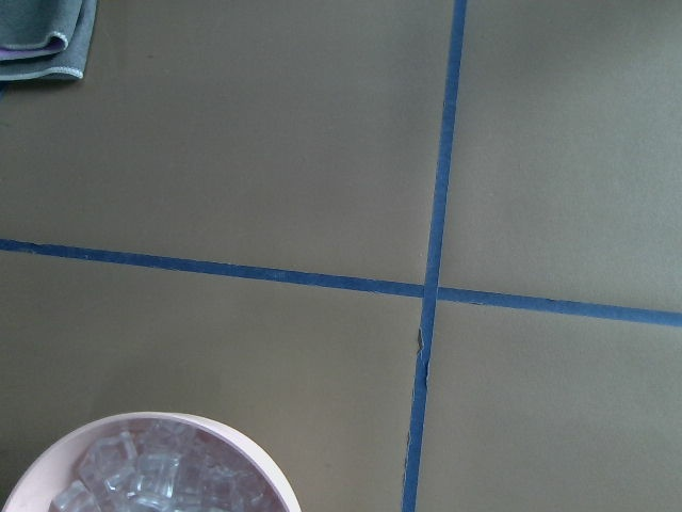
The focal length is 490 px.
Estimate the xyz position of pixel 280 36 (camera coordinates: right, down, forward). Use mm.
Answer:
(-53, -187, 424)

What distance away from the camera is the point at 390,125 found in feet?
1.325

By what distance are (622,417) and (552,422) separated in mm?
50

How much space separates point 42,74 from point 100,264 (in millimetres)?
177

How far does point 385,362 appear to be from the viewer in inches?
15.04

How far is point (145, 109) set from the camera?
43.1 cm

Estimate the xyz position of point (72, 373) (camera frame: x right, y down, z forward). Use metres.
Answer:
(-0.224, 0.100, 0.410)

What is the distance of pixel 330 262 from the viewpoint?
0.396 meters

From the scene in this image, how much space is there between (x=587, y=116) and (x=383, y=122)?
0.525 feet

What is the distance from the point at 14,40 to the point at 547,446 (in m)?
0.562

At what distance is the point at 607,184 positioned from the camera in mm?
378

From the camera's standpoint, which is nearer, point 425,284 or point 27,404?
point 425,284

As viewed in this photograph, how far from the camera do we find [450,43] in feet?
1.332

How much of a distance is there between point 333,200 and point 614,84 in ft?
0.784

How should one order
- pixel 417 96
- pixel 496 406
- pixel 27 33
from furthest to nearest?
pixel 27 33 → pixel 417 96 → pixel 496 406

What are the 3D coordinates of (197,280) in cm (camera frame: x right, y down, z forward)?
(-12.0, 2.1, 40.7)

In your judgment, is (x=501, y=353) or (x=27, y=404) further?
(x=27, y=404)

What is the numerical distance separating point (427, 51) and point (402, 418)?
0.295 m

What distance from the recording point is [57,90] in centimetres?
44.4

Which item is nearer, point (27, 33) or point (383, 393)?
point (383, 393)

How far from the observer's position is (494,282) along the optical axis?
38.0 cm

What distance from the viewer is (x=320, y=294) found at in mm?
394

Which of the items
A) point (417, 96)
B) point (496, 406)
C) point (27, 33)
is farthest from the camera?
point (27, 33)
